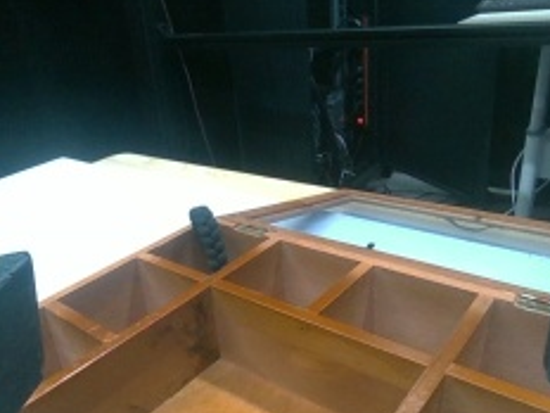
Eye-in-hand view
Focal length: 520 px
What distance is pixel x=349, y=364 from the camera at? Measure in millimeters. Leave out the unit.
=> 231
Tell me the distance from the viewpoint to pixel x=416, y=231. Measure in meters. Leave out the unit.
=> 0.423
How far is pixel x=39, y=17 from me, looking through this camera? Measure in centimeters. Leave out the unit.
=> 122.2
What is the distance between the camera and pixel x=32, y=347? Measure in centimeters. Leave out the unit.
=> 7.6
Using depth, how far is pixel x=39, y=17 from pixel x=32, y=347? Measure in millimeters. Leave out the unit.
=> 1350
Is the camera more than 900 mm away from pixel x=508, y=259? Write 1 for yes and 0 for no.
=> 0
